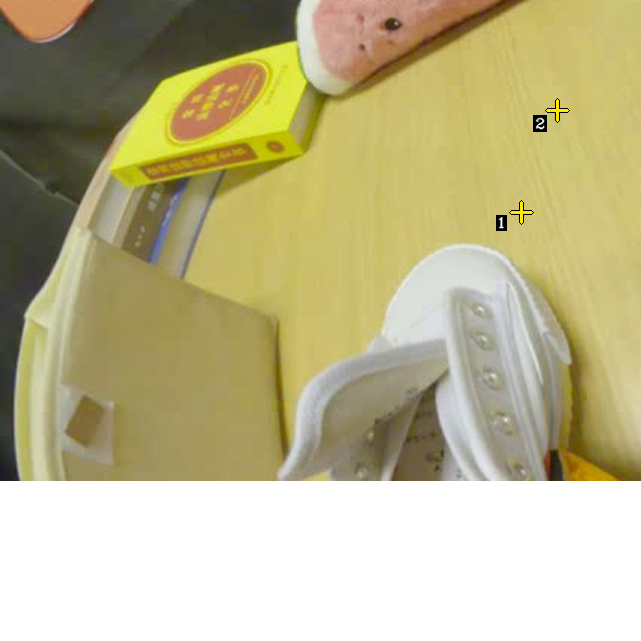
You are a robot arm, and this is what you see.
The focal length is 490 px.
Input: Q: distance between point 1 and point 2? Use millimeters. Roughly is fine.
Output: I get 85 mm.
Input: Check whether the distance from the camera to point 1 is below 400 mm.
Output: Yes
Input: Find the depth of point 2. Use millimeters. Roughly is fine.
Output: 266 mm, roughly.
